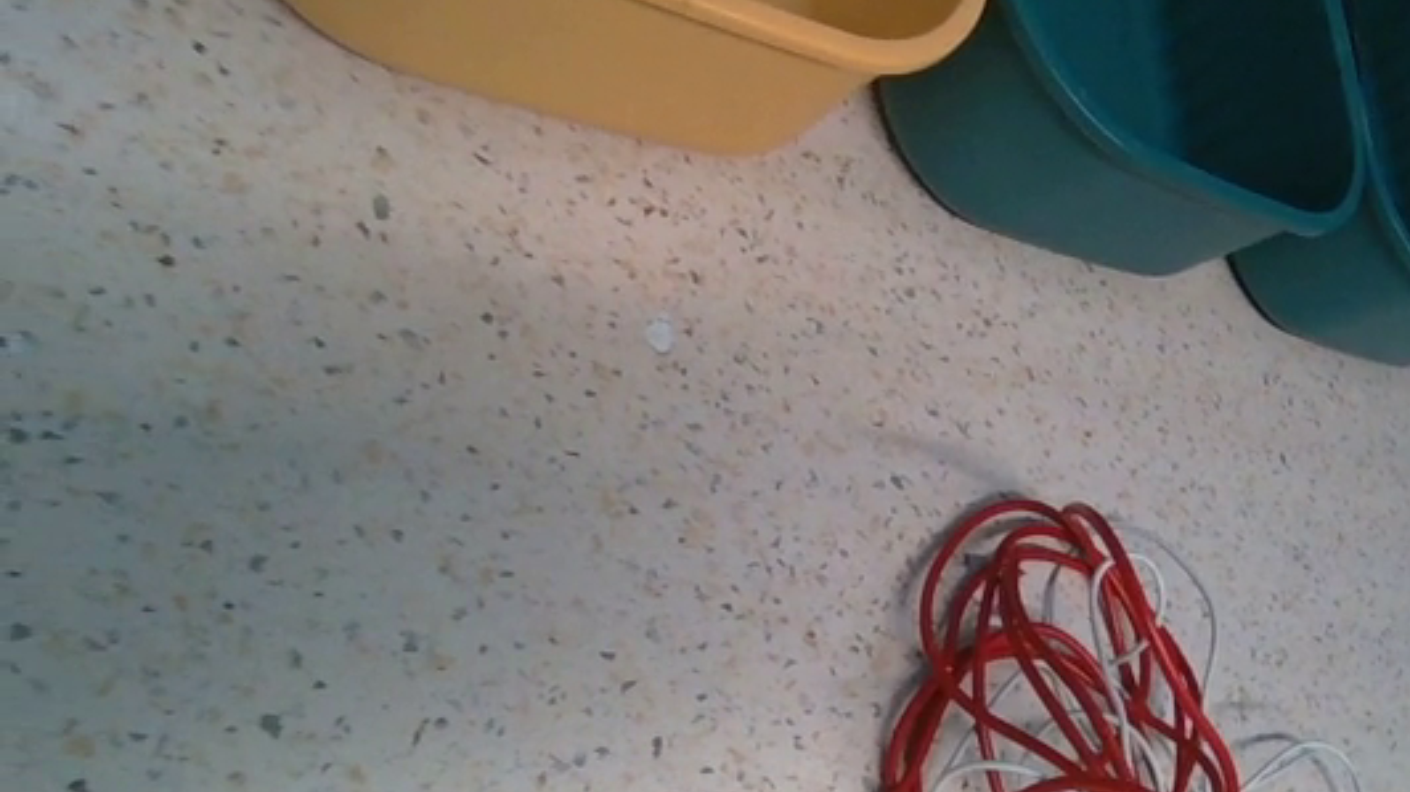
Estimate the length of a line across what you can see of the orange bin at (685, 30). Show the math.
True size ~ 13.2 cm
Edge pixels: (327, 33), (968, 33)
Size in pixels = 968 - 327 = 641 px
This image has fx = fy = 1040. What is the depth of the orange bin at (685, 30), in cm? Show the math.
Depth = focal length * true size / size in pixels = 1040 * 13.2 / 641 = 21.4 cm
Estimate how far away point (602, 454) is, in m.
0.226
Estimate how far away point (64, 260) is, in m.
0.175
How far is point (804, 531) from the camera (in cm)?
25.2
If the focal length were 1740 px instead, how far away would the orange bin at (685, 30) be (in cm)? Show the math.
Depth = focal length * true size / size in pixels = 1740 * 13.2 / 641 = 35.8 cm
